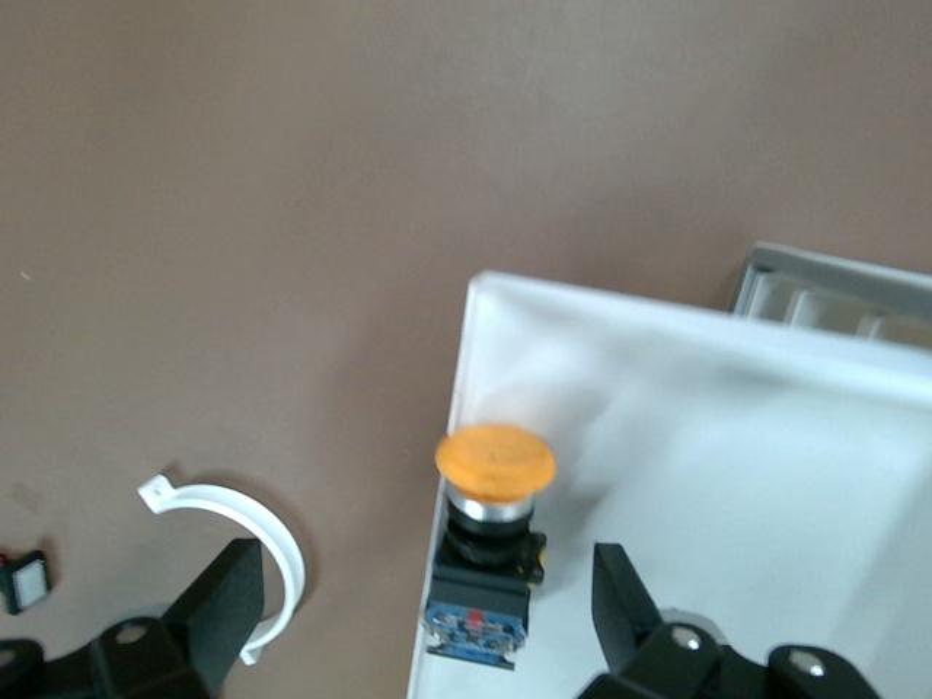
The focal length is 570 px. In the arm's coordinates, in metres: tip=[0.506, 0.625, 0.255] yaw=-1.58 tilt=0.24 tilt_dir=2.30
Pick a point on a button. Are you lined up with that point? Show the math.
Button: at (495, 466)
Where the gripper would land: (447, 515)
Offset right in the picture ~ 0.015 m
Offset up in the picture ~ 0.018 m
Picture right, in the arm's axes = (cos(yaw), sin(yaw)) = (cos(-1.58), sin(-1.58)) = (-0.009, -1.000)
Picture up, in the arm's axes = (-sin(yaw), cos(yaw)) = (1.000, -0.009)
Move = offset right * picture right + offset up * picture up = 0.015 * (-0.009, -1.000) + 0.018 * (1.000, -0.009) = (0.018, -0.015) m
Target = tip + move = (0.506, 0.625) + (0.018, -0.015) = (0.524, 0.610) m
Length of the move = sqrt(0.018**2 + (-0.015)**2) = 0.023 m
Lined up (within 0.02 m)? 0.023 >= 0.02, so no
